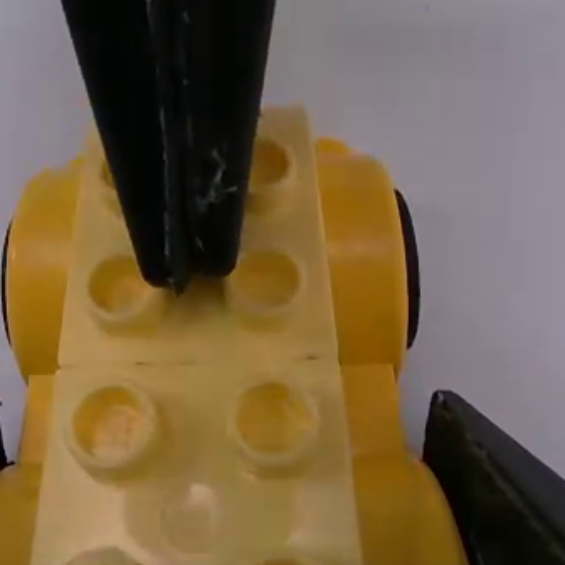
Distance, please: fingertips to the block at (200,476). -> approximately 2.7 centimeters
